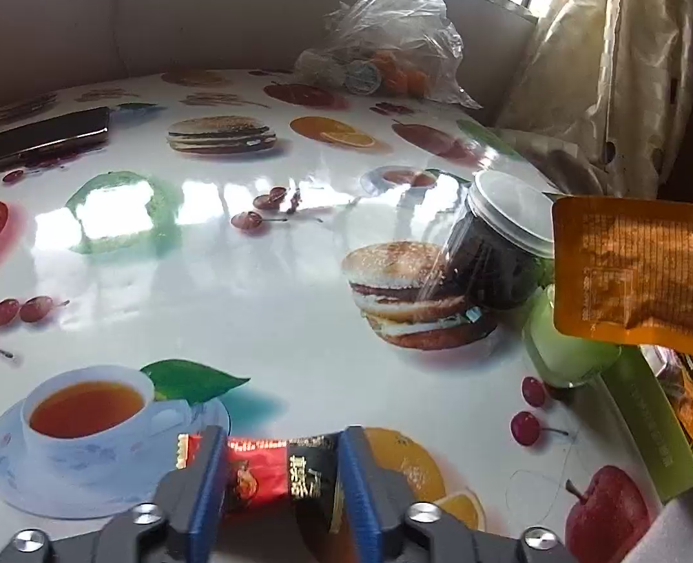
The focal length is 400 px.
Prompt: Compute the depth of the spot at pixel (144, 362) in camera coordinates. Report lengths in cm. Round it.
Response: approx. 15 centimeters

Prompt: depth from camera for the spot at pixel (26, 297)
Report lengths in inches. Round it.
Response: approx. 6 inches

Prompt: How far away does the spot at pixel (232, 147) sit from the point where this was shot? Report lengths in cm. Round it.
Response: approx. 30 centimeters

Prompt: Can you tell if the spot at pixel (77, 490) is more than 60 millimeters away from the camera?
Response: yep

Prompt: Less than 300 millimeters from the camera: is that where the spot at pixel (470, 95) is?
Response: nope

